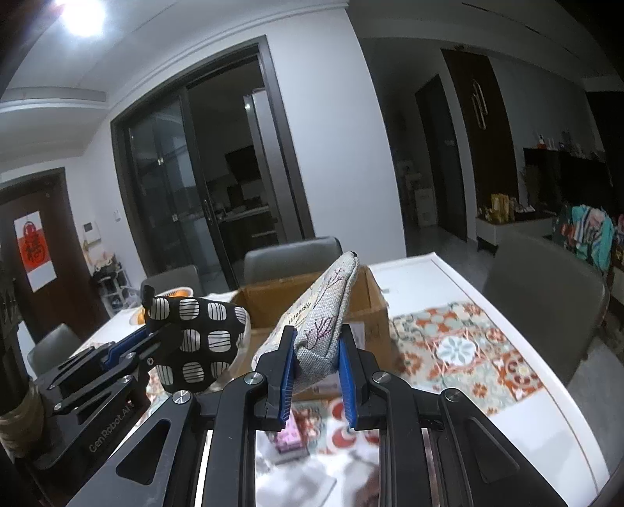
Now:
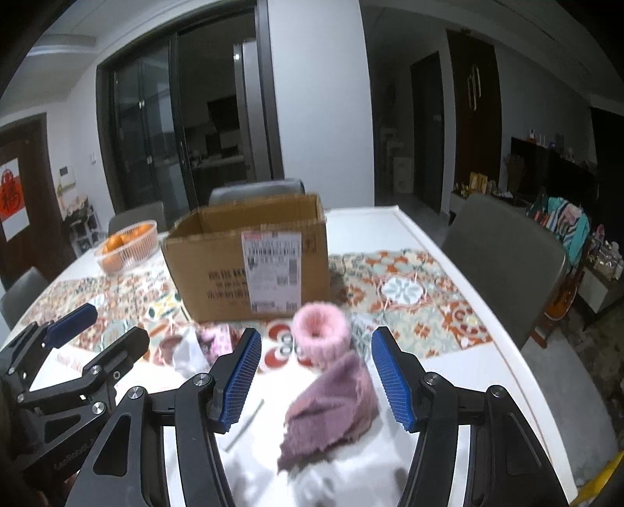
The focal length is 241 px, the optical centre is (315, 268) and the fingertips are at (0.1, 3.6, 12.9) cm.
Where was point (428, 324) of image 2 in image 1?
[485, 382]
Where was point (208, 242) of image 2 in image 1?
[264, 333]
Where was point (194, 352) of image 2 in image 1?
[261, 441]
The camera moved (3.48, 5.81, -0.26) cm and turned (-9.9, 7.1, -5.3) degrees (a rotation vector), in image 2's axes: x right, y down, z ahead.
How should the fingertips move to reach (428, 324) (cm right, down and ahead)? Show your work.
In image 1: (485, 382)
Lens distortion: too large to triangulate
Depth by eye ≈ 31.6 cm
Right of the camera ≈ 16.4 cm
Down from the camera ≈ 8.1 cm
Offset = (right, down, depth) - fingertips = (16.4, 8.1, 31.6) - (0.1, 3.6, 12.9) = (16.3, 4.5, 18.7) cm
Between the fingers? no
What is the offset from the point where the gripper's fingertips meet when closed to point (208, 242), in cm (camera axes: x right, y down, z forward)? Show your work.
In image 1: (264, 333)
Lens distortion: too large to triangulate
Depth by eye ≈ 27.9 cm
Right of the camera ≈ -13.4 cm
Down from the camera ≈ -3.2 cm
Offset = (right, down, depth) - fingertips = (-13.4, -3.2, 27.9) - (0.1, 3.6, 12.9) = (-13.5, -6.8, 15.0) cm
Between the fingers? no
